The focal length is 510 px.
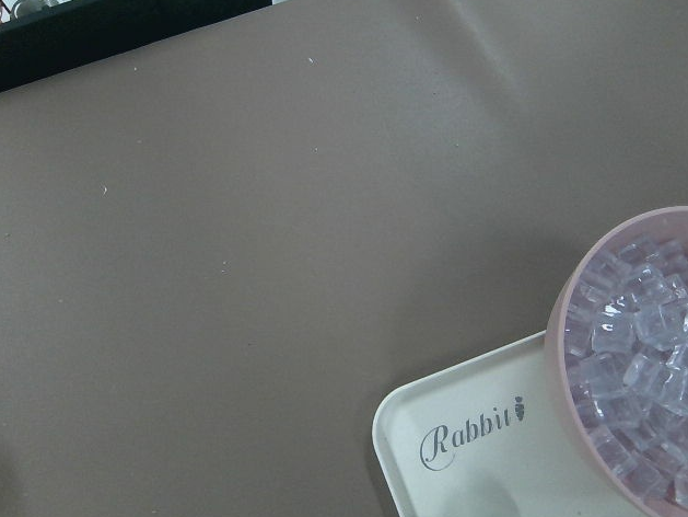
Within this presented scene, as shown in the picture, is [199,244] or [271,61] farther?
[271,61]

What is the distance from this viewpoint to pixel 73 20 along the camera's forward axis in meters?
0.433

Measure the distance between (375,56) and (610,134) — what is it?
8.90 inches

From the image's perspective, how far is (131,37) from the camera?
46.9 cm

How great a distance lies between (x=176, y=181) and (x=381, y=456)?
0.275 m

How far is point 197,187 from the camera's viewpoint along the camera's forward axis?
0.430 metres

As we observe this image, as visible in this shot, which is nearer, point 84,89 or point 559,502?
point 559,502

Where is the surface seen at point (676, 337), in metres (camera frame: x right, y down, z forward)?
(0.217, 0.052, 0.329)

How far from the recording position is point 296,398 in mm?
376

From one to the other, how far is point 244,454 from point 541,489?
21.3 cm

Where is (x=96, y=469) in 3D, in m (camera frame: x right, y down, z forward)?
(-0.174, 0.148, 0.356)

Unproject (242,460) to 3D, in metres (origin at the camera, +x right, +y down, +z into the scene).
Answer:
(-0.072, 0.144, 0.361)

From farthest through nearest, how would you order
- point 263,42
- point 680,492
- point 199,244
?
point 263,42 > point 199,244 > point 680,492

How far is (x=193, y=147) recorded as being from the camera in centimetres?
44.3

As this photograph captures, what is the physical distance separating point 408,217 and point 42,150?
32.0cm

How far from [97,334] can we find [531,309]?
33.7 cm

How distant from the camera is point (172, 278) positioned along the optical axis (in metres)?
0.404

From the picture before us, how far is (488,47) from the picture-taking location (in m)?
0.488

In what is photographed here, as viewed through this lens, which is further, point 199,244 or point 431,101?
point 431,101

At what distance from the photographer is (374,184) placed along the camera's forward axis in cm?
43.6

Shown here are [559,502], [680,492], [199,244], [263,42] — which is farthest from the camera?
[263,42]

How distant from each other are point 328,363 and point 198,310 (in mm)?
109

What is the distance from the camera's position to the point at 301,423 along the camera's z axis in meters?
0.370
